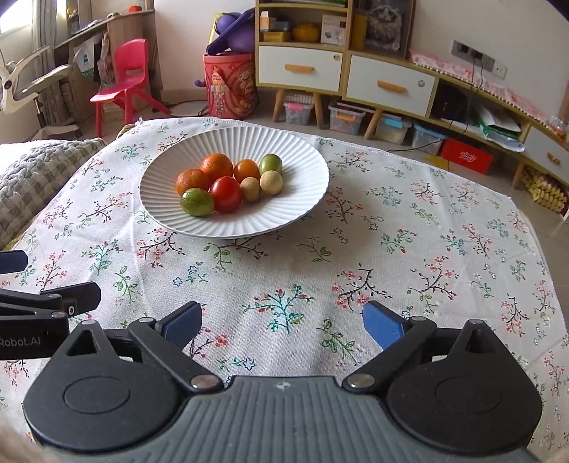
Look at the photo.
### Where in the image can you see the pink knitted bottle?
I can't see the pink knitted bottle here.

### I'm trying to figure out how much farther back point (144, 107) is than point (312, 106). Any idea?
Approximately 254 millimeters.

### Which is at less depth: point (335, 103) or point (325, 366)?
That's point (325, 366).

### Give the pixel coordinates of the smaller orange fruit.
(245, 170)

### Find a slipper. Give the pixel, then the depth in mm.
I don't see any slipper in this image.

